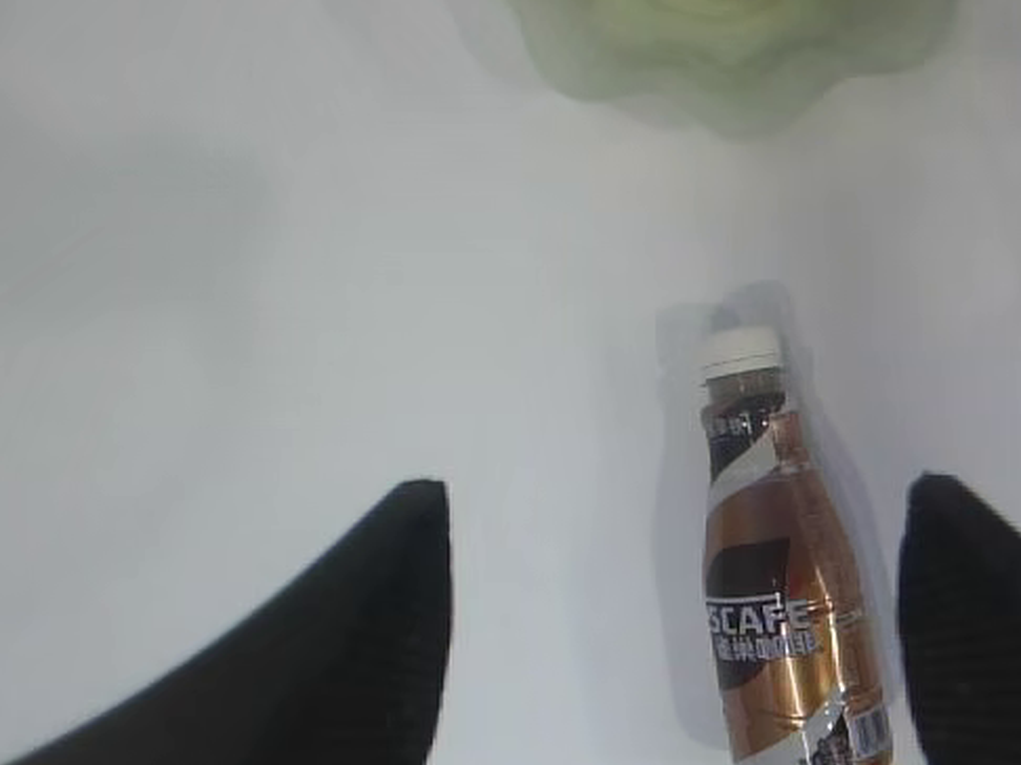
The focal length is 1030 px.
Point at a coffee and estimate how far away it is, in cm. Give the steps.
Location: (795, 648)
Opposite edges: (703, 575), (854, 551)
Size in pixels = √((854 - 703)² + (575 - 551)²) = 153 px
Physical size ≈ 5.6 cm
Distance from the camera = focal length · physical size / size in pixels = 1030 · 5.6 / 153 = 37.7 cm
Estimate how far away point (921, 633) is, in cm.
11.1
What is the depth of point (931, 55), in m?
0.442
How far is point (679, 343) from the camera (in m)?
0.428
